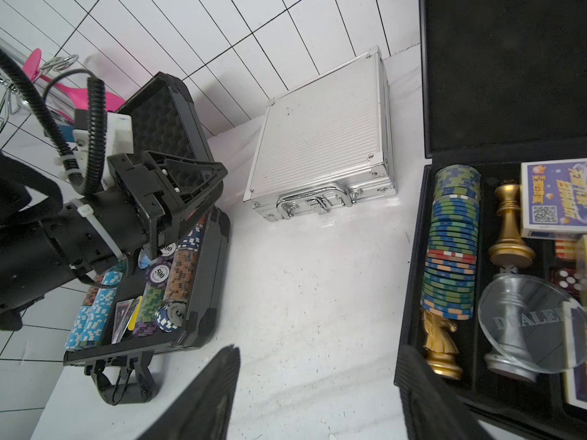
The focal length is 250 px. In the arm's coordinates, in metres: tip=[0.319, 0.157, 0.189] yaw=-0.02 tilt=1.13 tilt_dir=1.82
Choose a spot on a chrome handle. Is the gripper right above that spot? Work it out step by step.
Chrome handle: at (315, 198)
Where the gripper would land: (413, 384)
Error right in the picture ≈ -0.084 m
Error up in the picture ≈ 0.204 m
Picture right, in the arm's axes = (cos(yaw), sin(yaw)) = (cos(-0.02), sin(-0.02)) = (1.000, -0.020)
Picture up, in the arm's axes = (-sin(yaw), cos(yaw)) = (0.020, 1.000)
Move = error right · picture right + error up · picture up = -0.084 · (1.000, -0.020) + 0.204 · (0.020, 1.000) = (-0.080, 0.206) m
Target = tip + move = (0.319, 0.157) + (-0.080, 0.206) = (0.239, 0.363) m
Length of the move = √((-0.080)² + 0.206²) = 0.221 m
Lined up (within 0.02 m)? 0.221 ≥ 0.02, so no
